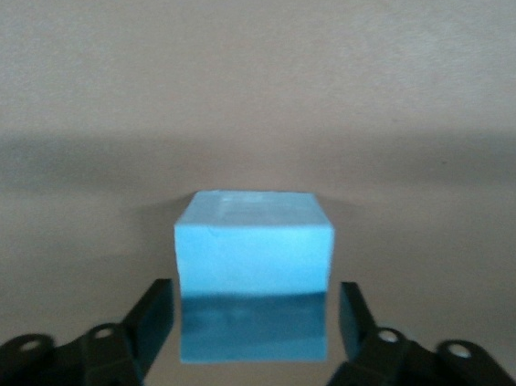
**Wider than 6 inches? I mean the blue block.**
No.

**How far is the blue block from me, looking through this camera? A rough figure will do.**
The camera is separated from the blue block by 6 inches.

